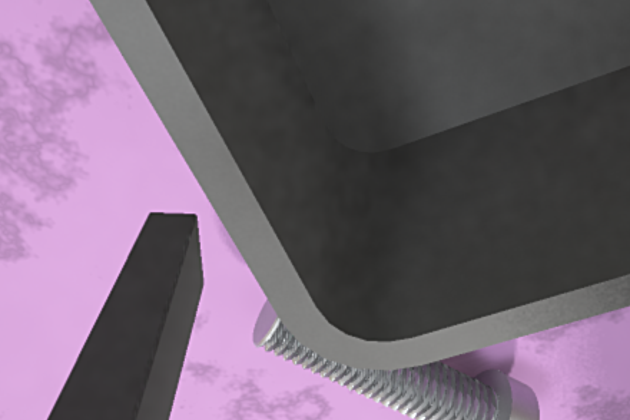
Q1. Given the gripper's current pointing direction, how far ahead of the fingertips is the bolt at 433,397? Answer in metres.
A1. 0.074

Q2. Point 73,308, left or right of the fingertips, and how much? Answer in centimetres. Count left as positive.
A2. +11.1

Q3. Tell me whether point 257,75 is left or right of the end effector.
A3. left

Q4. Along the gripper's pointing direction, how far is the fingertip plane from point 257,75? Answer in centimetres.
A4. 6.2

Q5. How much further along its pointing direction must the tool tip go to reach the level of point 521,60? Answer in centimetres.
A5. 10.0

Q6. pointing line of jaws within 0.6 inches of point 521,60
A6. Nope.

